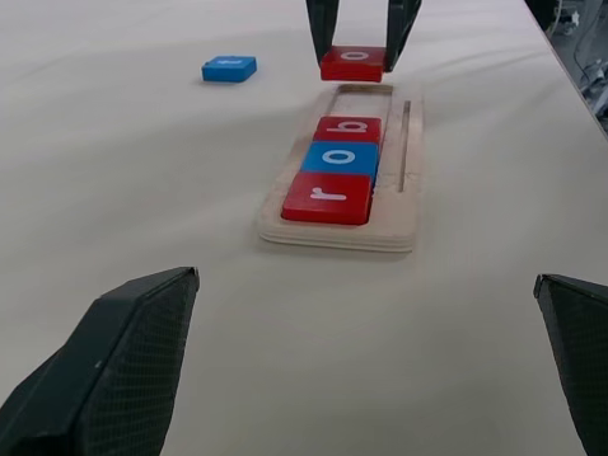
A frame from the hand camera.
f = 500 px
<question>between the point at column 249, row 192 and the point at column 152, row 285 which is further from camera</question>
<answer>point at column 249, row 192</answer>
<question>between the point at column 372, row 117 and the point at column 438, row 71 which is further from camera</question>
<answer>point at column 438, row 71</answer>
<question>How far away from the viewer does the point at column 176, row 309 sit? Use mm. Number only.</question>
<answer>88</answer>
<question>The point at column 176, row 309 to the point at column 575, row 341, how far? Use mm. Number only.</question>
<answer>70</answer>
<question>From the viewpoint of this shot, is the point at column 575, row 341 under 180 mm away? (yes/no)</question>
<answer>yes</answer>
